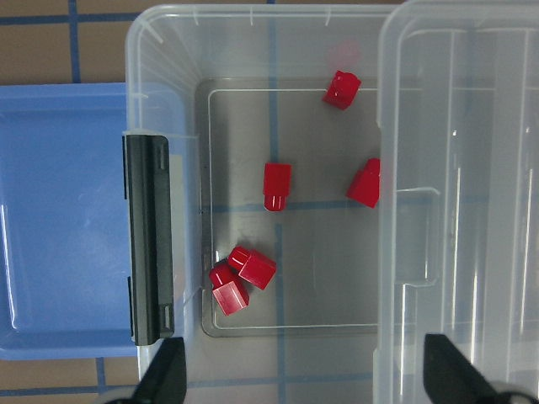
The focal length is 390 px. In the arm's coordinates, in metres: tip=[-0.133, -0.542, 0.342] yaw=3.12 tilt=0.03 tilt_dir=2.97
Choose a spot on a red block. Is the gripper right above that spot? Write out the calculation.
Red block: at (255, 267)
Spot straight below the gripper: (274, 219)
Gap right in the picture ≈ -0.025 m
Gap up in the picture ≈ -0.056 m
Picture right, in the arm's axes = (cos(yaw), sin(yaw)) = (cos(3.12), sin(3.12)) = (-1.000, 0.022)
Picture up, in the arm's axes = (-sin(yaw), cos(yaw)) = (-0.022, -1.000)
Move = gap right × picture right + gap up × picture up = -0.025 × (-1.000, 0.022) + (-0.056) × (-0.022, -1.000) = (0.026, 0.055) m
Target = tip + move = (-0.133, -0.542) + (0.026, 0.055) = (-0.107, -0.487) m
Length of the move = √(0.026² + 0.055²) = 0.061 m
Lined up (within 0.02 m)? 0.061 ≥ 0.02, so no
